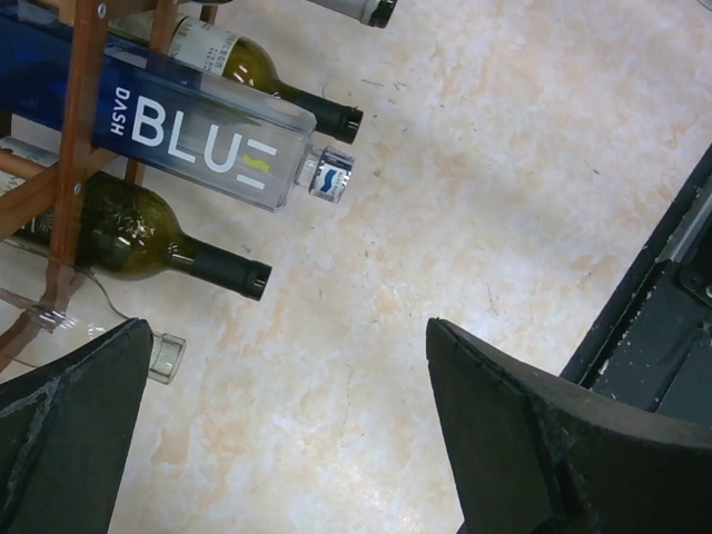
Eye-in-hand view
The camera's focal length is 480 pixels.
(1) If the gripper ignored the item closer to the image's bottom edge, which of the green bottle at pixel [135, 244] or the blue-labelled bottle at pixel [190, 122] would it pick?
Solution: The blue-labelled bottle.
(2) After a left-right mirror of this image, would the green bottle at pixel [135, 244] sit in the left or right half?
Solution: Right.
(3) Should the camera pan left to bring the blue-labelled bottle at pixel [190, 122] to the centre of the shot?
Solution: Yes.
